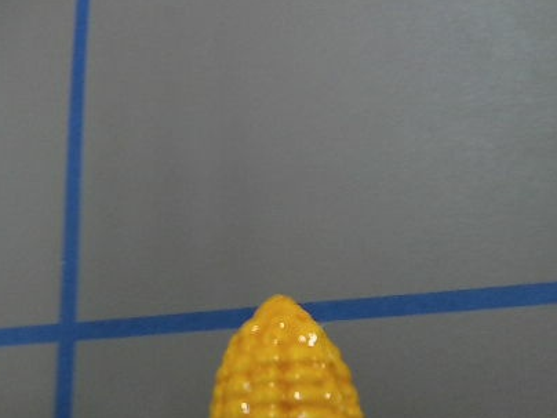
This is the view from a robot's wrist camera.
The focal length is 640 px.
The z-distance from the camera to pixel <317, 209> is 13.5 in.
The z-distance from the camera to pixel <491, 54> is 14.0 in.
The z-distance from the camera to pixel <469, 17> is 14.4 in.
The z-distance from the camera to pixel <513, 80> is 13.7 in.
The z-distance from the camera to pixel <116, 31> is 16.0 in.
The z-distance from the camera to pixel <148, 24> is 15.9 in.
